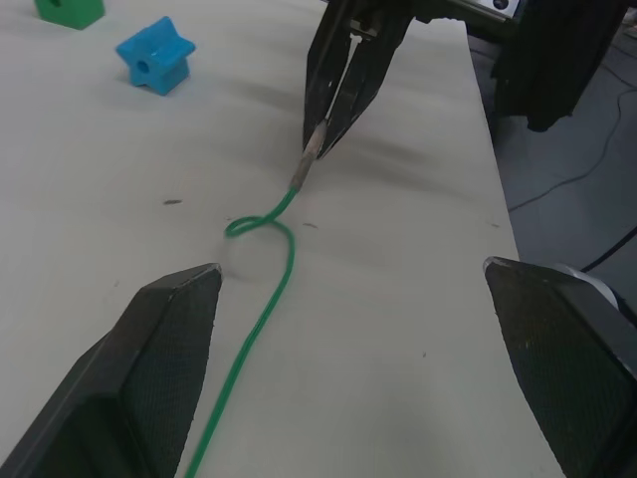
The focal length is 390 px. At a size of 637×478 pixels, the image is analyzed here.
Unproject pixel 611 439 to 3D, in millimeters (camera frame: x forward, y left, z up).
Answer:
(61, -46, -32)

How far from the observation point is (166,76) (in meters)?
0.21

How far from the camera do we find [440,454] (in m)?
0.10

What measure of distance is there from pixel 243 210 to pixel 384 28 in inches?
3.88

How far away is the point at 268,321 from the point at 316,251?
0.125ft

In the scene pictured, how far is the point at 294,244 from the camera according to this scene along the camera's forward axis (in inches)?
6.52

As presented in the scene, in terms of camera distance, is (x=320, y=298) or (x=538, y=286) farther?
(x=320, y=298)

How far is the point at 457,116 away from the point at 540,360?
0.22 meters

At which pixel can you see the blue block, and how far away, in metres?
(154, 62), 0.204 metres

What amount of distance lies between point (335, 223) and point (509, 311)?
9.7cm

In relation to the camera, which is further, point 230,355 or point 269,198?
point 269,198

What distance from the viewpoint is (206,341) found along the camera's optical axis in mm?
90

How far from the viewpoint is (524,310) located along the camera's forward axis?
0.08m

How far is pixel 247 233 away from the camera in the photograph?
16.6 cm

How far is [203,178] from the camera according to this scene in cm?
18.2

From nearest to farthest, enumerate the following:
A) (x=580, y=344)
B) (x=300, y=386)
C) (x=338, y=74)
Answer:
(x=580, y=344) → (x=300, y=386) → (x=338, y=74)

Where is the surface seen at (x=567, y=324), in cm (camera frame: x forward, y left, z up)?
(6.9, -4.4, -1.5)

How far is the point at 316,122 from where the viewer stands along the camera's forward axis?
0.17 metres
